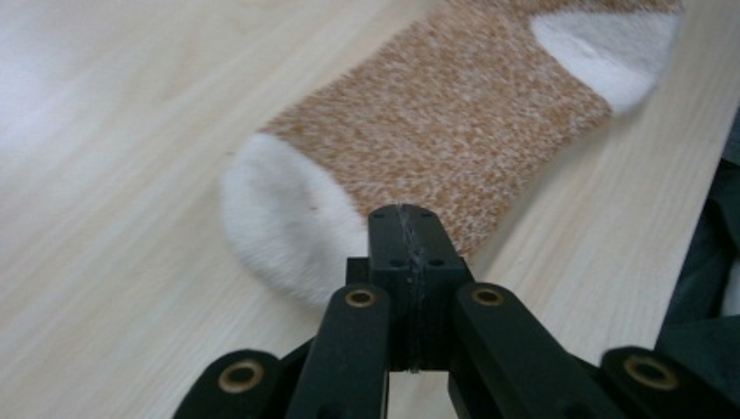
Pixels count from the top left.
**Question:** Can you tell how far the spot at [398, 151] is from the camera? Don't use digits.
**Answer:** Sixteen centimetres.

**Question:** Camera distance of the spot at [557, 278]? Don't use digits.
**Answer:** Sixteen centimetres.

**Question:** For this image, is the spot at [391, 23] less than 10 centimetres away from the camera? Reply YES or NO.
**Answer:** NO.

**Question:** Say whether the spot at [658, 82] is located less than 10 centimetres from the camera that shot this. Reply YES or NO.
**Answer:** NO.

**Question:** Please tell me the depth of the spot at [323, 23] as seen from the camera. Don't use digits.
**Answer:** Twenty-one centimetres.

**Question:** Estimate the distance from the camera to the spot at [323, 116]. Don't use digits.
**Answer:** Seventeen centimetres.

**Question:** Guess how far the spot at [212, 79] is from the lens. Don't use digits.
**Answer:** Twenty centimetres.

